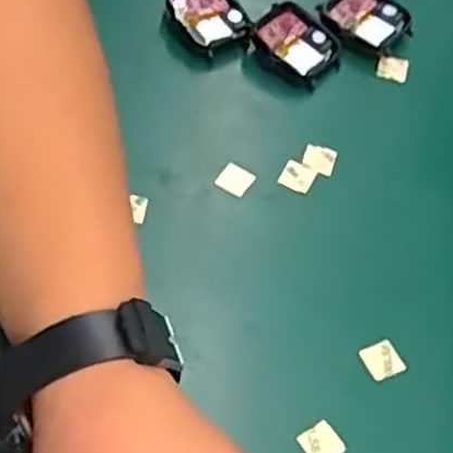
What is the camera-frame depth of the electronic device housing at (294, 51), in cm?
41.3
